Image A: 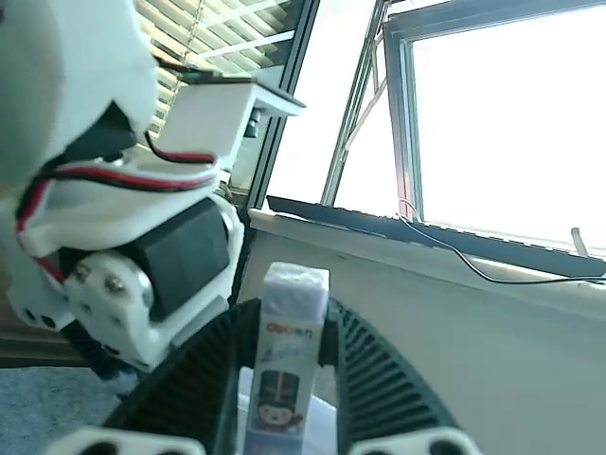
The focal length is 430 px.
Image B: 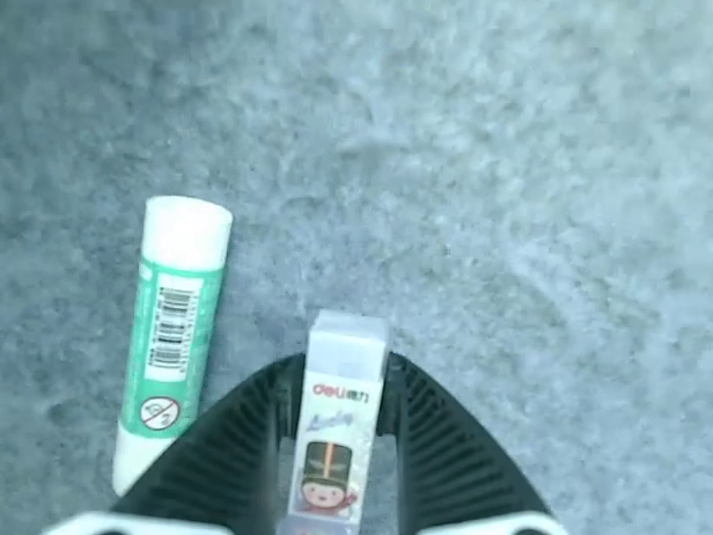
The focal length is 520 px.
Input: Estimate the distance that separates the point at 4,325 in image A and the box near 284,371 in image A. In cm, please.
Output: roughly 58.2 cm
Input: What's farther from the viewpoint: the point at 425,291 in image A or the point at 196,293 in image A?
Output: The point at 425,291 in image A, I'd say.
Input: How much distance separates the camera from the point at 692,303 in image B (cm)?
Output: 13.6 cm, roughly.
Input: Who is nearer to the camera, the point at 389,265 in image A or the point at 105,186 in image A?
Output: The point at 105,186 in image A, it seems.
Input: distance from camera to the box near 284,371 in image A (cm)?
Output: It's about 11.7 cm away.
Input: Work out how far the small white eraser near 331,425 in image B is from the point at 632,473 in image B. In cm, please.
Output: My estimate is 9.5 cm.
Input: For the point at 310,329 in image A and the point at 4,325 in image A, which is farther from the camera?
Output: The point at 4,325 in image A, it's more distant.
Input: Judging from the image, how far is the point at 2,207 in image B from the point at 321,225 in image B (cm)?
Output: It's about 8.4 cm.
